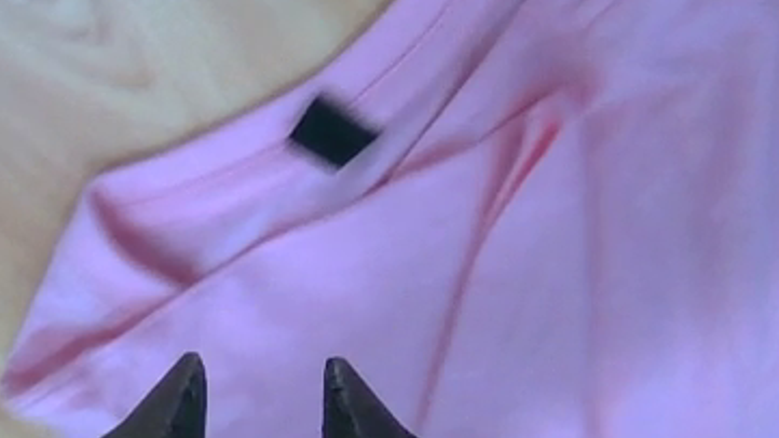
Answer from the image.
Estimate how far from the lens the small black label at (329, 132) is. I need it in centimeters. 23.2 cm.
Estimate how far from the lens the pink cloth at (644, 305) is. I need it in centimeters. 25.3 cm.
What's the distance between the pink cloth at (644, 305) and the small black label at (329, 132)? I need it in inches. 4.3 in.
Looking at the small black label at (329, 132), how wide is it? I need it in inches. 0.8 in.
